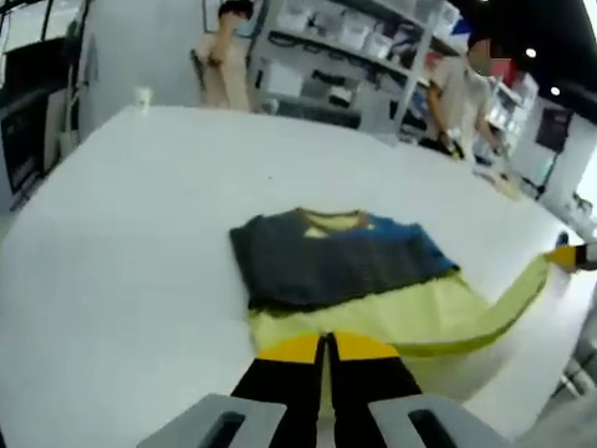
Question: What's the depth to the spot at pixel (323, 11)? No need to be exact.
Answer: 2.14 m.

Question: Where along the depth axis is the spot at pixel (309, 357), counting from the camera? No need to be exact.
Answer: 0.09 m.

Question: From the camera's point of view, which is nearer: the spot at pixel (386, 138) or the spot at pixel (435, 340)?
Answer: The spot at pixel (435, 340).

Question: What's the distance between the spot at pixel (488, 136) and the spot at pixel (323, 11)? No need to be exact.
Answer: 2.08 m.

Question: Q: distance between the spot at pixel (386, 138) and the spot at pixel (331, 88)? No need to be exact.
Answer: 1.64 m.

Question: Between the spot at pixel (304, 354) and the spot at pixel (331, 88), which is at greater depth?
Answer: The spot at pixel (331, 88).

